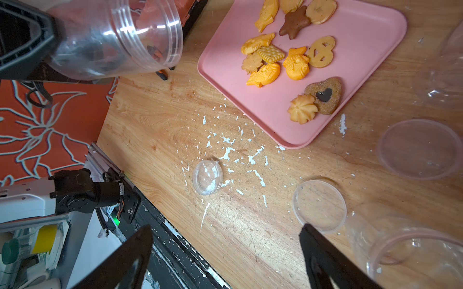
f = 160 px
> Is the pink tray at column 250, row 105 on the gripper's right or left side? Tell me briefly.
I'd say right.
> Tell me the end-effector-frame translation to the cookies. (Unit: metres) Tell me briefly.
Should be 0.103 metres right, 0.083 metres up and 0.245 metres forward.
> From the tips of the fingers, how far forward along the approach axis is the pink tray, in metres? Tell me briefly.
That'd be 0.244 metres.
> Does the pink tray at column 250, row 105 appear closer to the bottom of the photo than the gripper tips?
No.
